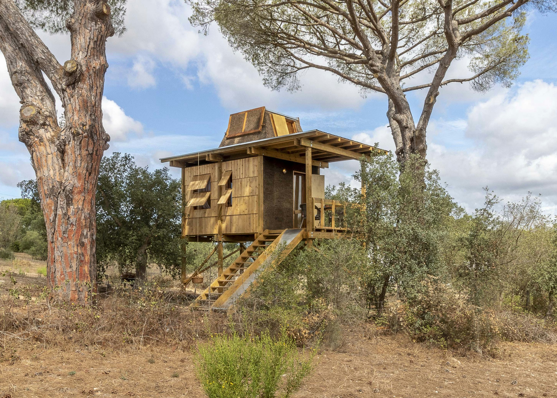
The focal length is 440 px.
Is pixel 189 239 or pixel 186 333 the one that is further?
pixel 189 239

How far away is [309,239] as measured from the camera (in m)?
11.7

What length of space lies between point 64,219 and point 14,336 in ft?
8.68

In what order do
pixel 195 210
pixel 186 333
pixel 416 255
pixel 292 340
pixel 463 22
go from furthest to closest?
1. pixel 195 210
2. pixel 463 22
3. pixel 416 255
4. pixel 186 333
5. pixel 292 340

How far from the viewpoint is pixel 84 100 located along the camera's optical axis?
30.4 feet

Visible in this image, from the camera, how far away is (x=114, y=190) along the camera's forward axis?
1270 cm

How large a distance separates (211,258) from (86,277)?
1622cm

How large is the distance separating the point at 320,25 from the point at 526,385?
1140 cm

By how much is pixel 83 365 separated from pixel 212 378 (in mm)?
3286

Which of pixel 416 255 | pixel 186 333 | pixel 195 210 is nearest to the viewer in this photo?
pixel 186 333

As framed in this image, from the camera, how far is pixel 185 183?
14922 millimetres

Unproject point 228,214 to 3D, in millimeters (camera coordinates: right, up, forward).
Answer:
(-1538, -480, 13672)

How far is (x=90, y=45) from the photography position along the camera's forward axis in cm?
946

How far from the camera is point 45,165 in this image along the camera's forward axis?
8945 millimetres

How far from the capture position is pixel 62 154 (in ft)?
29.8

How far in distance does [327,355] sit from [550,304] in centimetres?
595

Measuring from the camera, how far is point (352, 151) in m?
13.7

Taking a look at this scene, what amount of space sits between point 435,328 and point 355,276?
173 cm

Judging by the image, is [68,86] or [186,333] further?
[68,86]

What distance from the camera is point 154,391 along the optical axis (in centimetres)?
529

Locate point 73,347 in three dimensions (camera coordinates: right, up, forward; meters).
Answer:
(-3.24, -2.35, 6.99)

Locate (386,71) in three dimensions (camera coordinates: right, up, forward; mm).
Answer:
(2940, 3448, 12016)

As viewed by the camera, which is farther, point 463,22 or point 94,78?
point 463,22
